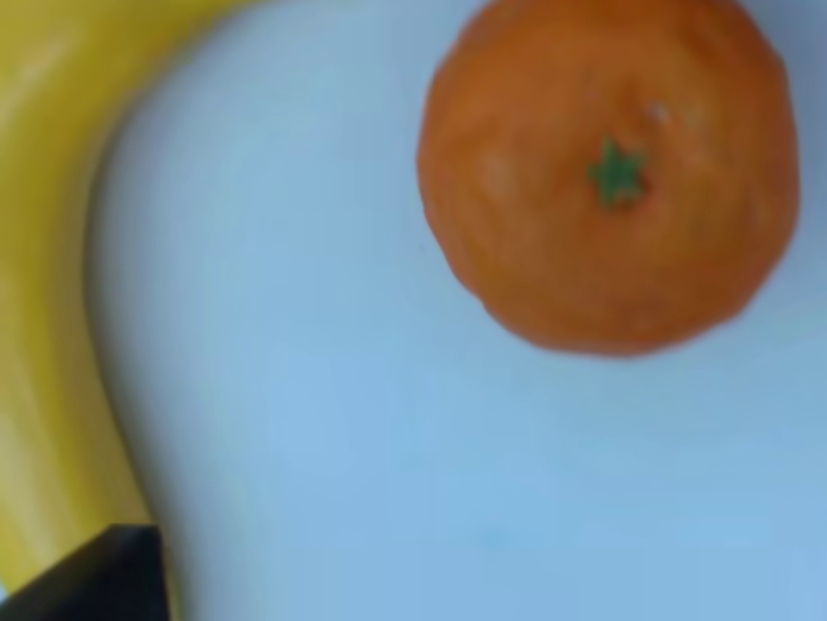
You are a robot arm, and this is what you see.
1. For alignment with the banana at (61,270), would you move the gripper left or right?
left
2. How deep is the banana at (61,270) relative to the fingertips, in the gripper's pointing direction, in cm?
9.5 cm
